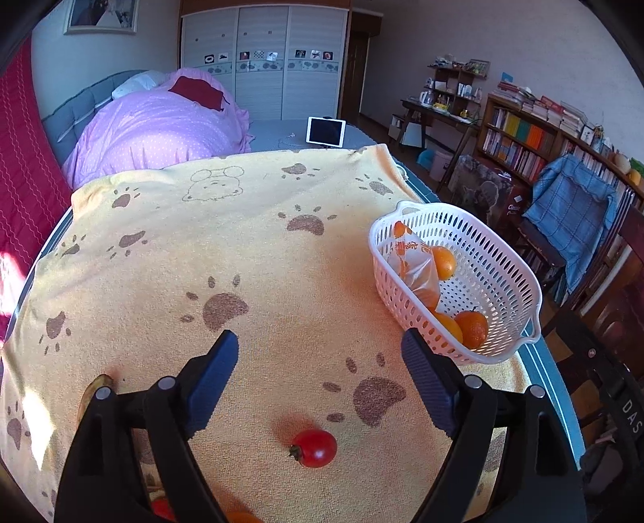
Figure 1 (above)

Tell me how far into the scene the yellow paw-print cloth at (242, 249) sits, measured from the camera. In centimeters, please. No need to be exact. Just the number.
27
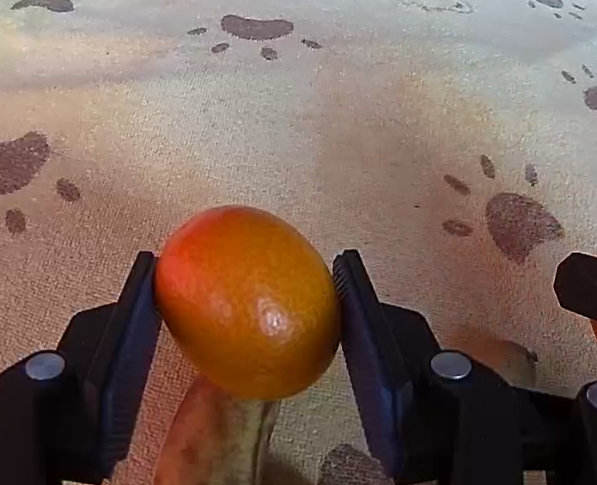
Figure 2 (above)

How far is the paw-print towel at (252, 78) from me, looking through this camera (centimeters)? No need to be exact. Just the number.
25
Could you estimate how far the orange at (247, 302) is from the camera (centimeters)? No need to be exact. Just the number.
10
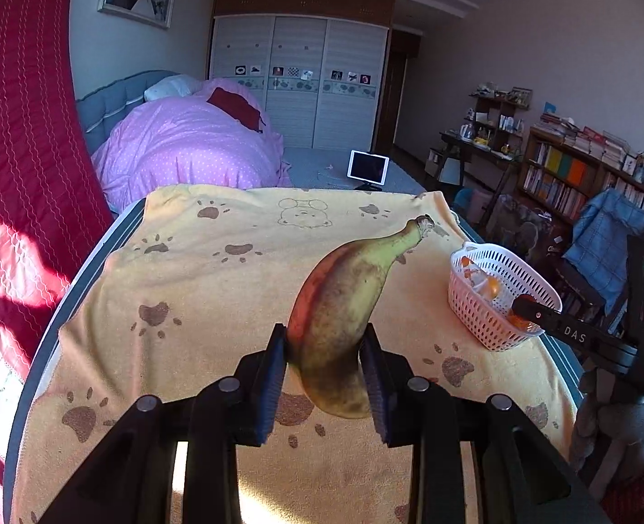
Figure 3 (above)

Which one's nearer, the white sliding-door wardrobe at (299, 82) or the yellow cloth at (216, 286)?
yellow cloth
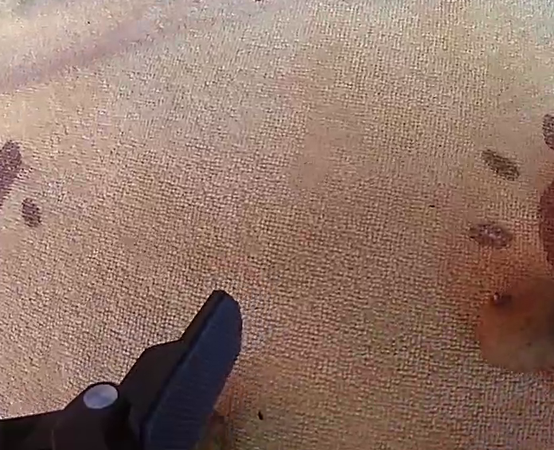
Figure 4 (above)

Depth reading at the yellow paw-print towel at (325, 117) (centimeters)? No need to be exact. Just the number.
16
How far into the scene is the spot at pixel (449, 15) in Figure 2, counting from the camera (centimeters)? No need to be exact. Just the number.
35
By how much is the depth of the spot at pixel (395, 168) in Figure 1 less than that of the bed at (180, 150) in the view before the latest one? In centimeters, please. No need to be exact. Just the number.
51
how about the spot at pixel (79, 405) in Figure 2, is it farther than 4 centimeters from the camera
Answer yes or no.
Yes
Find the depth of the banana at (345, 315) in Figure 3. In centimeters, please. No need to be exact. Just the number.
10
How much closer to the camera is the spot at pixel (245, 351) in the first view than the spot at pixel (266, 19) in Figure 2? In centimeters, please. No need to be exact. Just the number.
10
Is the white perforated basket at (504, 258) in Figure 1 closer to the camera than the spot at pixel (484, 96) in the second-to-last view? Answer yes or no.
Yes
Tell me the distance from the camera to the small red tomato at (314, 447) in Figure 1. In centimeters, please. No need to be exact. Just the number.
13
